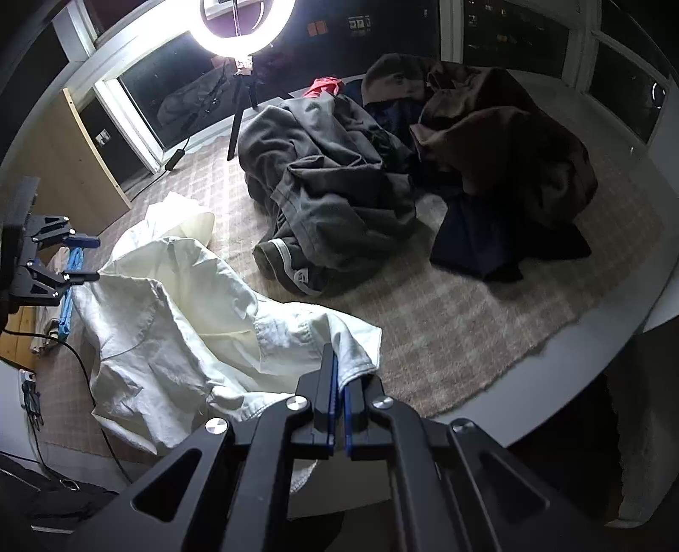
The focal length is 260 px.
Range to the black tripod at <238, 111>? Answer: 0.410 m
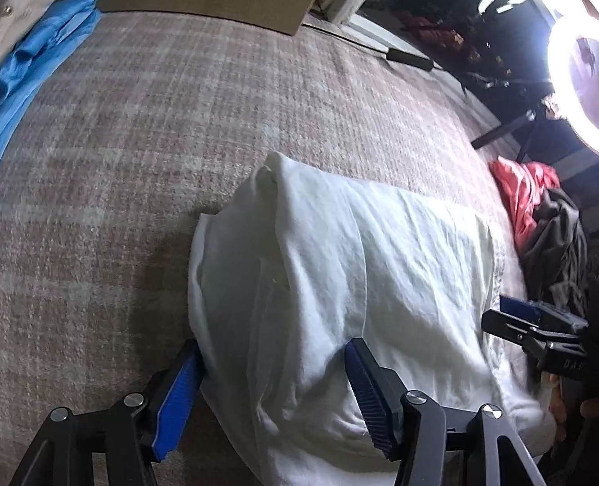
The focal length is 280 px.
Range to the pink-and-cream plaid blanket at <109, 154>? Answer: 0.120 m
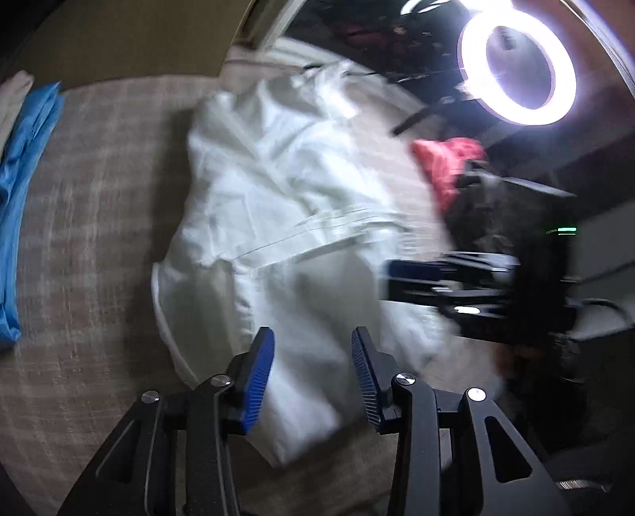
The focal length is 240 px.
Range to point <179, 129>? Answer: 0.180 m
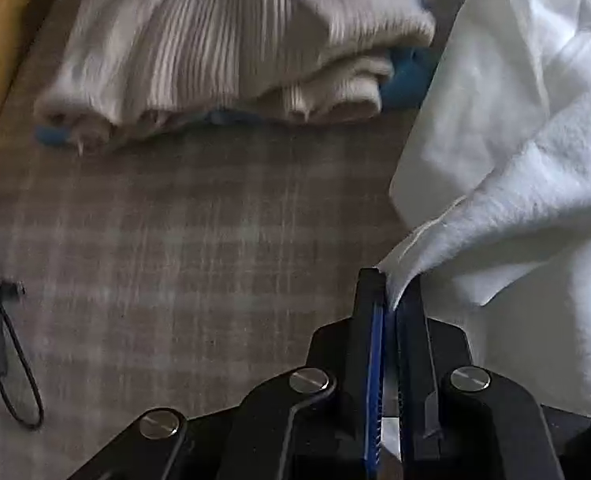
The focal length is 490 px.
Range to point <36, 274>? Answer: 0.303 m
